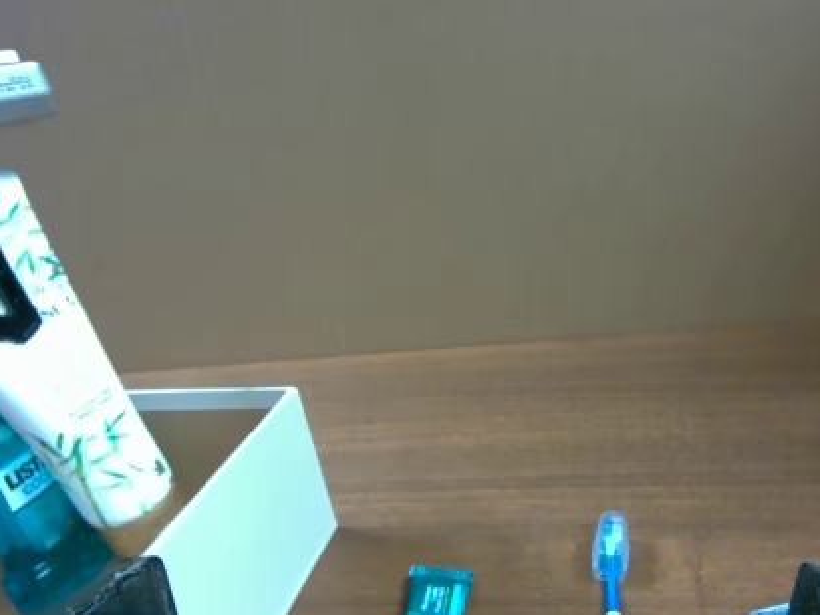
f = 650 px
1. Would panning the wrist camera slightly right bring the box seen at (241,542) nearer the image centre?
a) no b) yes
a
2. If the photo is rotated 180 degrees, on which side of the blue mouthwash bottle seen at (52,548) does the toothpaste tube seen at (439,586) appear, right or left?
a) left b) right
a
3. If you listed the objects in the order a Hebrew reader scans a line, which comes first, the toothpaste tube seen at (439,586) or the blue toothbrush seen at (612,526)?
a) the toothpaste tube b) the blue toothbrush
b
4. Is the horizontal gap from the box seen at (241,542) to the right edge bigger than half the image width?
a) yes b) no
a
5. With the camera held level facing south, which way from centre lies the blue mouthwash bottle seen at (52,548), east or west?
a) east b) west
a
